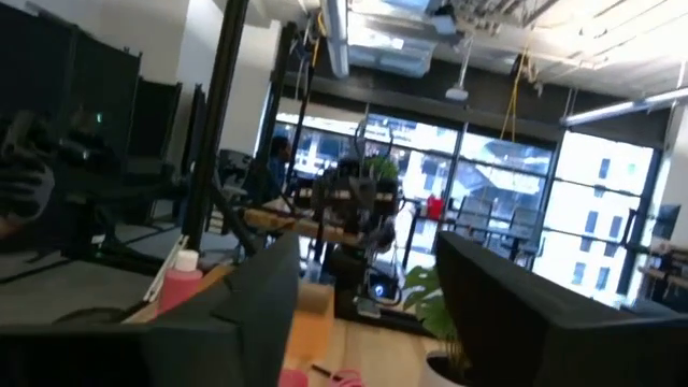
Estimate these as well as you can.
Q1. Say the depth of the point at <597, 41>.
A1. ~346.2cm

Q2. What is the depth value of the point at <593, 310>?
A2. ~6.2cm

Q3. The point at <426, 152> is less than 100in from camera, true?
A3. no

